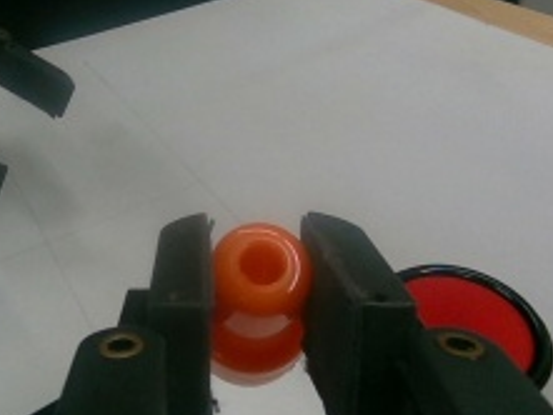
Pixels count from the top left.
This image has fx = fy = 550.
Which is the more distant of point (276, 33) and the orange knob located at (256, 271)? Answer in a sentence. The more distant is point (276, 33).
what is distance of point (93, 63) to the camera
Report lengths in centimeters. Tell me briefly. Somewhere near 42.9 cm.
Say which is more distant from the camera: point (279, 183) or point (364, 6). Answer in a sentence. Point (364, 6) is the more distant one.
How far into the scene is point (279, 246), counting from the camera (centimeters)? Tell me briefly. Roughly 9.7 cm.
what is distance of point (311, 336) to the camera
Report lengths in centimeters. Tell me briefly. Roughly 9.4 cm from the viewpoint.
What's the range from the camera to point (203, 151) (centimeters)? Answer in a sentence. I'd say 33.5 cm.
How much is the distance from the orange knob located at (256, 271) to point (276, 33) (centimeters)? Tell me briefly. Somewhere around 39.8 cm.
